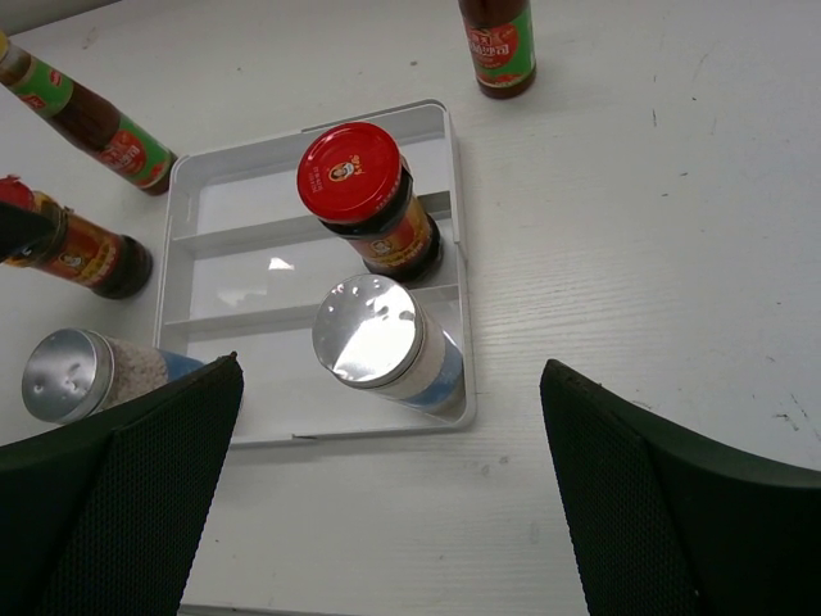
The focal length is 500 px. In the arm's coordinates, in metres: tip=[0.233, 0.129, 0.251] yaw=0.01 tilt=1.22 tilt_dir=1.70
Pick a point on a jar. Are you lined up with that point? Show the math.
Jar: at (377, 340)
Going straight down, the gripper lands at: (502, 437)
Offset right in the picture ≈ -0.038 m
Offset up in the picture ≈ 0.034 m
Picture right, in the arm's axes = (cos(yaw), sin(yaw)) = (cos(0.01), sin(0.01)) = (1.000, 0.010)
Picture up, in the arm's axes = (-sin(yaw), cos(yaw)) = (-0.010, 1.000)
Move = offset right × picture right + offset up × picture up = -0.038 × (1.000, 0.010) + 0.034 × (-0.010, 1.000) = (-0.038, 0.034) m
Goal = tip + move = (0.233, 0.129) + (-0.038, 0.034) = (0.195, 0.163) m
Length of the move = √((-0.038)² + 0.034²) = 0.051 m
Lined up (within 0.02 m)? 0.051 ≥ 0.02, so no
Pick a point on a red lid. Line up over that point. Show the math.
Red lid: at (349, 172)
Going straight down, the gripper lands at: (502, 437)
Offset right in the picture ≈ -0.062 m
Offset up in the picture ≈ 0.141 m
Picture right, in the arm's axes = (cos(yaw), sin(yaw)) = (cos(0.01), sin(0.01)) = (1.000, 0.010)
Picture up, in the arm's axes = (-sin(yaw), cos(yaw)) = (-0.010, 1.000)
Move = offset right × picture right + offset up × picture up = -0.062 × (1.000, 0.010) + 0.141 × (-0.010, 1.000) = (-0.063, 0.140) m
Goal = tip + move = (0.233, 0.129) + (-0.063, 0.140) = (0.170, 0.269) m
Length of the move = √((-0.063)² + 0.140²) = 0.154 m
Lined up before moving (within 0.02 m)? 0.154 ≥ 0.02, so no
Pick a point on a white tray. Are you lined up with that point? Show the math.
White tray: at (252, 263)
Going straight down, the gripper lands at: (502, 437)
Offset right in the picture ≈ -0.220 m
Offset up in the picture ≈ 0.159 m
Picture right, in the arm's axes = (cos(yaw), sin(yaw)) = (cos(0.01), sin(0.01)) = (1.000, 0.010)
Picture up, in the arm's axes = (-sin(yaw), cos(yaw)) = (-0.010, 1.000)
Move = offset right × picture right + offset up × picture up = -0.220 × (1.000, 0.010) + 0.159 × (-0.010, 1.000) = (-0.222, 0.157) m
Goal = tip + move = (0.233, 0.129) + (-0.222, 0.157) = (0.011, 0.286) m
Length of the move = √((-0.222)² + 0.157²) = 0.272 m
Lined up (within 0.02 m)? 0.272 ≥ 0.02, so no
